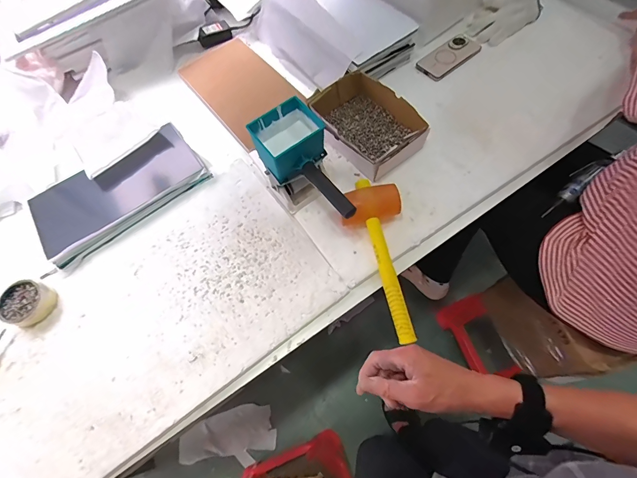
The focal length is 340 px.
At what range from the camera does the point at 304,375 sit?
144.6cm

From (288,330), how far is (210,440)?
981 millimetres

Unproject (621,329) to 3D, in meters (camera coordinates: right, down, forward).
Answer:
(0.576, 0.173, 0.646)

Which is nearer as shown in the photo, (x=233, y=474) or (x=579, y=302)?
(x=579, y=302)

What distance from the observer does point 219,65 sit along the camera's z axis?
0.977m

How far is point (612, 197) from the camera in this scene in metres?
0.643

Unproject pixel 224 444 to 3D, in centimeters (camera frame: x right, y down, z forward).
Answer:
(-35.9, 78.4, 129.4)

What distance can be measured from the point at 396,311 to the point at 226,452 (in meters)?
1.065

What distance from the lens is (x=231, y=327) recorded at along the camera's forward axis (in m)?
0.625

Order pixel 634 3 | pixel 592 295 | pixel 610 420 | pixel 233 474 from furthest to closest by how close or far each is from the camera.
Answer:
pixel 233 474 → pixel 634 3 → pixel 592 295 → pixel 610 420

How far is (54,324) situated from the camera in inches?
25.86

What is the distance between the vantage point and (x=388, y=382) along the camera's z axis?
41.1cm

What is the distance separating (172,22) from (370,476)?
1266 millimetres

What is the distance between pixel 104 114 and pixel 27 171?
238 millimetres

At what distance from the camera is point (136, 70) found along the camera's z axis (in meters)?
1.016

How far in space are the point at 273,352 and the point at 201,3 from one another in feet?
3.393

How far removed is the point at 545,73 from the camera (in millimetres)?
981

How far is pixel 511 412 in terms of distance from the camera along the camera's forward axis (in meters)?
0.372

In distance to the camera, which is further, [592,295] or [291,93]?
[291,93]

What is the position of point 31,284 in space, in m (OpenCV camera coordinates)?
(-0.555, 0.088, 0.656)

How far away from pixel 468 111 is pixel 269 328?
69.2cm

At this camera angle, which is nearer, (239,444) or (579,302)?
(579,302)

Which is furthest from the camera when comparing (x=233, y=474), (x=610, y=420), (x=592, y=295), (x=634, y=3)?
(x=233, y=474)
